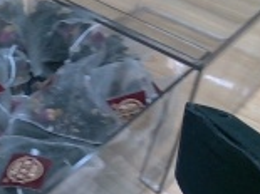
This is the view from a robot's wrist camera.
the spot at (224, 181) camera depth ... 3.5 inches
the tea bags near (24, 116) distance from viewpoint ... 6.7 inches
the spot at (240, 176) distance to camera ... 3.3 inches
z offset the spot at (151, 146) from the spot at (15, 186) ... 2.4 inches
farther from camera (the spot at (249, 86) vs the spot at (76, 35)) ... the spot at (249, 86)
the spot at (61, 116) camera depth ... 6.6 inches
